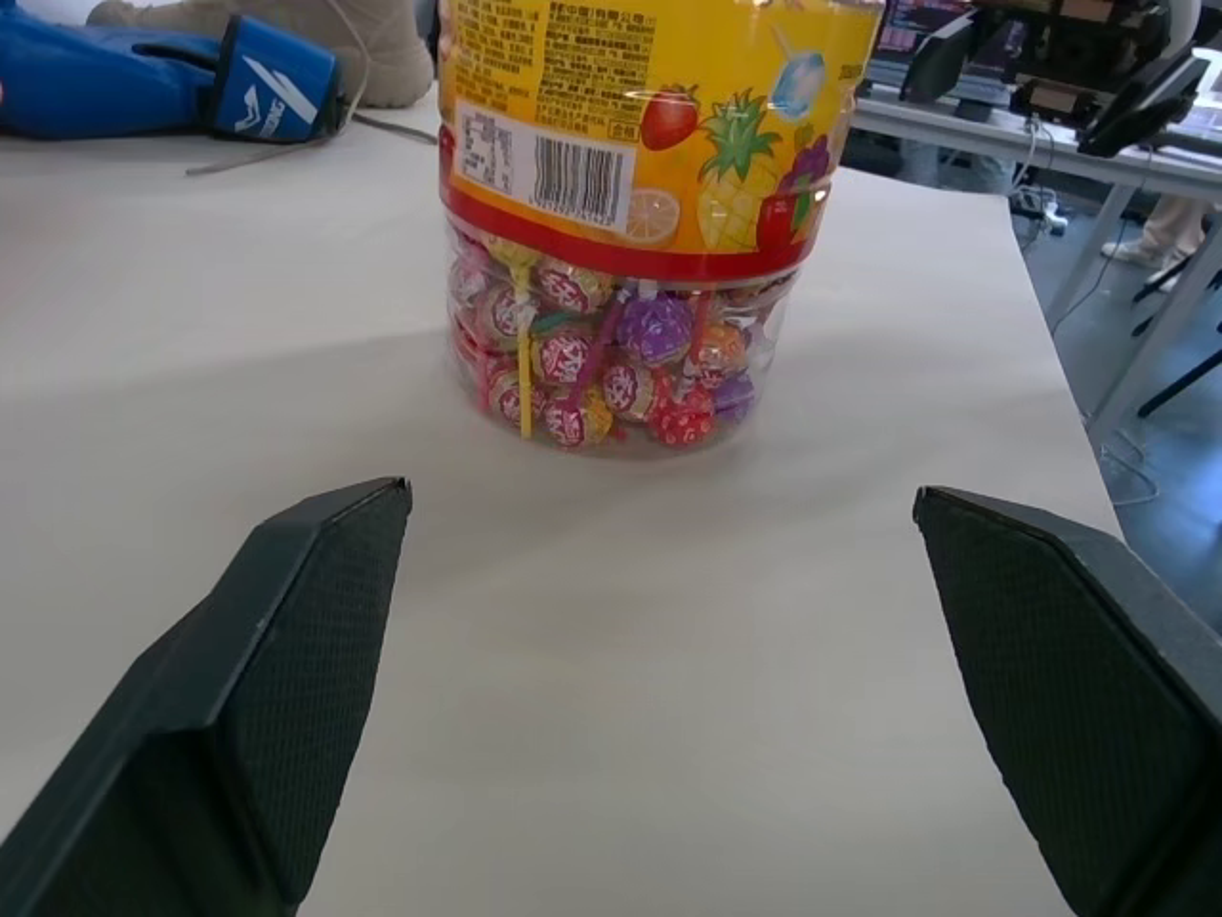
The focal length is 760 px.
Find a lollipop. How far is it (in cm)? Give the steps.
Location: (575, 287)
Edges: (536, 277), (605, 299)
Span in pixels = √((605 - 536)² + (299 - 277)²) = 72 px
Actual span ≈ 2.4 cm
Depth = focal length × actual span / span in pixels = 760 × 2.4 / 72 = 25.3 cm
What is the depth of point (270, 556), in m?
0.072
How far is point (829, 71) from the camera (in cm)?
21.6
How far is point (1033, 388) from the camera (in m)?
0.383
